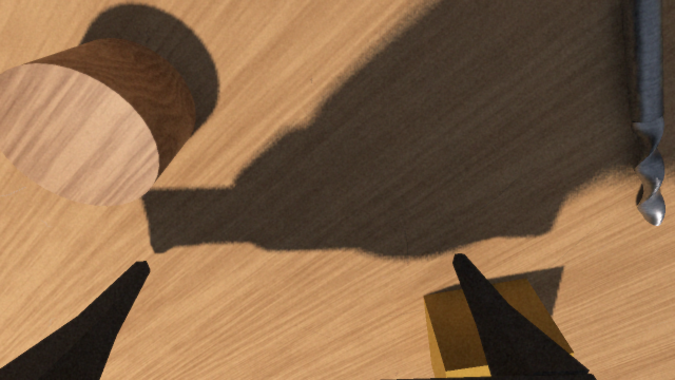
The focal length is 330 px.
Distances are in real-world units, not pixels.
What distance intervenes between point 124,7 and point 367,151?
6.7cm

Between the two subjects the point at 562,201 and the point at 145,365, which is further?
the point at 145,365

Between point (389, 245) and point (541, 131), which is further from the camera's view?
point (389, 245)

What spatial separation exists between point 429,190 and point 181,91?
0.076 meters

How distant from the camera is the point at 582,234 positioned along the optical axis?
118 millimetres

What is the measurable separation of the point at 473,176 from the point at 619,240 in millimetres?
67

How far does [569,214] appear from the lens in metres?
0.112

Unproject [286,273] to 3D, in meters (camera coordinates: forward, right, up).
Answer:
(0.124, -0.019, -0.032)

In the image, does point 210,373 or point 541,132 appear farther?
point 210,373

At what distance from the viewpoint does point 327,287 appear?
13.0 cm

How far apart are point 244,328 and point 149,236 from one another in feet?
0.195

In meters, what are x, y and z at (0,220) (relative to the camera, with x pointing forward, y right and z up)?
(0.105, -0.108, -0.010)

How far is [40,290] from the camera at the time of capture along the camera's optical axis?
12.5 centimetres

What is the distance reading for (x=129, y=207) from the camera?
104 millimetres

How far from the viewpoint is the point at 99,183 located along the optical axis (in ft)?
0.233

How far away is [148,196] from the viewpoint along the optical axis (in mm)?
102

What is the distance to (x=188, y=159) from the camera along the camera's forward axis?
9.5cm
